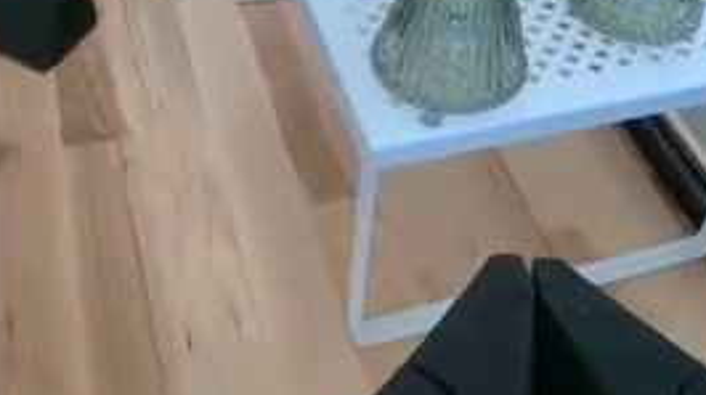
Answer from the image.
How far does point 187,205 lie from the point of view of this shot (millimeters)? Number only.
518

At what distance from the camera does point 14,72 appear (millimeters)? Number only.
585

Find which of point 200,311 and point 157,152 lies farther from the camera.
point 157,152

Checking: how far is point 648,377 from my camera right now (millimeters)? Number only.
70

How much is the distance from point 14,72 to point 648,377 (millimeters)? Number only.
578

